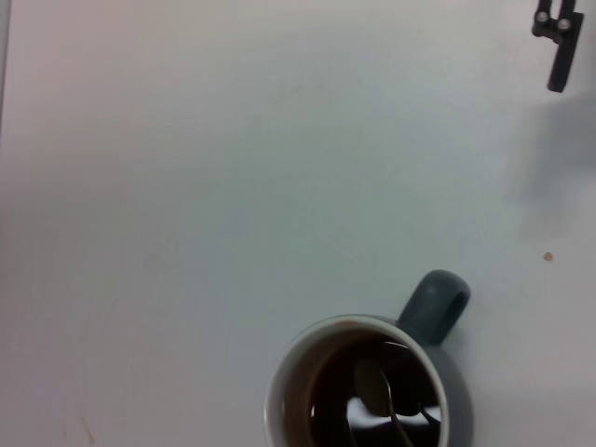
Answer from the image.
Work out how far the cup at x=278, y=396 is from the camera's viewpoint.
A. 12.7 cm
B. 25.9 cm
B
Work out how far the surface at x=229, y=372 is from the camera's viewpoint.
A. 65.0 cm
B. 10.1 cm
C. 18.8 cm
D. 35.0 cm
D
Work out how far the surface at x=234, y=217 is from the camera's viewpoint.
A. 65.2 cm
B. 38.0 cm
B
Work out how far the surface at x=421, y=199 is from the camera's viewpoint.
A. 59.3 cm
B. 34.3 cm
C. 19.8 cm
B
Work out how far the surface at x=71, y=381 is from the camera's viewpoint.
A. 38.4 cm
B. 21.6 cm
A
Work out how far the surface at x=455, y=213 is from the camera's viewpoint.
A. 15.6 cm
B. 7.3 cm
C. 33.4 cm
C
